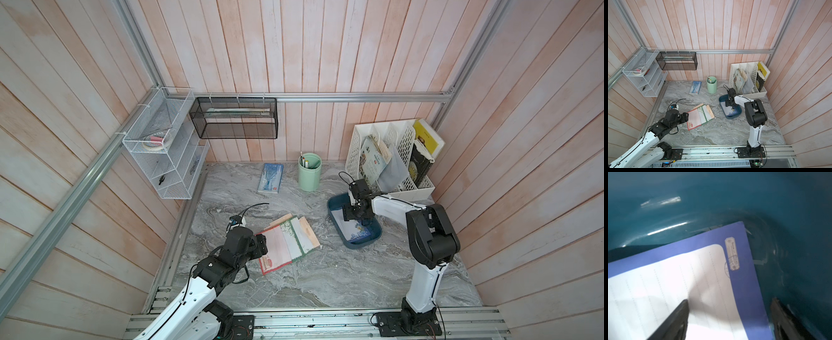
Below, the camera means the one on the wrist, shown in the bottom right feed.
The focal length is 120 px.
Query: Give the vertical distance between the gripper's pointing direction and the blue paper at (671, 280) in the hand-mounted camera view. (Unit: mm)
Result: 20 millimeters up
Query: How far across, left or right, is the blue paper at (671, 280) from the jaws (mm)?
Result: 47 millimeters to the left
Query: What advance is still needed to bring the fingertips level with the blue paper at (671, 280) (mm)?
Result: 5 millimeters
